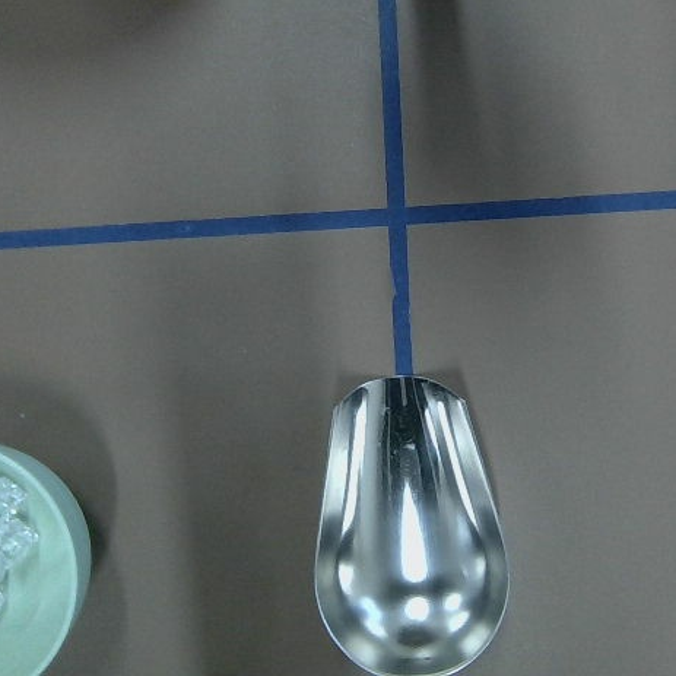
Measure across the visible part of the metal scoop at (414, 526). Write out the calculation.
Physical size ≈ 9.3 cm
Opposite edges: (320, 526), (498, 526)
Size in the image = 498 − 320 = 178 px
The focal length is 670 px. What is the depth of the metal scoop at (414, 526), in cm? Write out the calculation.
Distance from the camera = focal length × physical size ÷ size in the image = 670 × 9.3 ÷ 178 = 35.0 cm
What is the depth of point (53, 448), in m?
0.39
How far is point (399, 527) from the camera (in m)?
0.35
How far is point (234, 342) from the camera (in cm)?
38.5
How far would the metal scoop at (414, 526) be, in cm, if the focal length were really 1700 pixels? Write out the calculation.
Distance from the camera = focal length × physical size ÷ size in the image = 1700 × 9.3 ÷ 178 = 88.8 cm
